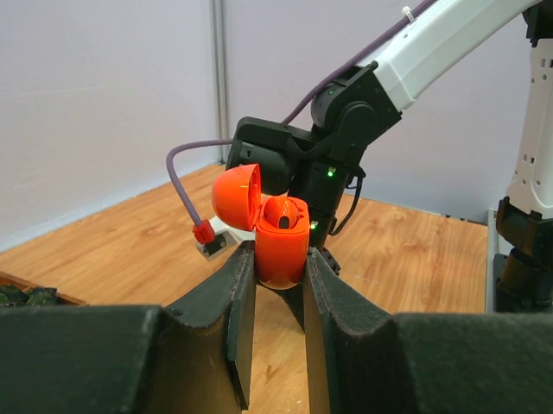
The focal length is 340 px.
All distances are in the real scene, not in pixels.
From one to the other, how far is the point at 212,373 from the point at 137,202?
741 mm

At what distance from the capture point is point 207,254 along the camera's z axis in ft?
1.152

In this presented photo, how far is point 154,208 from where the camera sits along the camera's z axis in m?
0.714

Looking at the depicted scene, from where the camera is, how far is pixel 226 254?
0.557 metres

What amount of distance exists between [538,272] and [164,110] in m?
0.799

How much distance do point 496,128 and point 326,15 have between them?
17.54 inches

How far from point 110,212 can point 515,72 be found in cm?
84.7

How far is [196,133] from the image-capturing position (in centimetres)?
93.7

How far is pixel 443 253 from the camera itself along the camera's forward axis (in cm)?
58.5

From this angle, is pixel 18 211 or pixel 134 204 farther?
pixel 134 204

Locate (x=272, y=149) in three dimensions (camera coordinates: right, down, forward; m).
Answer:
(-0.009, -0.058, 0.325)

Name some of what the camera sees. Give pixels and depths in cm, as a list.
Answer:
- case (282, 250): 11.9 cm

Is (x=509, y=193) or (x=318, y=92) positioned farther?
(x=509, y=193)

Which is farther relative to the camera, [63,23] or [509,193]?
[63,23]

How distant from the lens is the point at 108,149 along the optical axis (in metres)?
0.715

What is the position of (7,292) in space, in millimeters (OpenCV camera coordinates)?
(-292, 88, 355)

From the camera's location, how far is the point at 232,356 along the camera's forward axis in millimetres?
82

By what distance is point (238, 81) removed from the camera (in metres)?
0.942
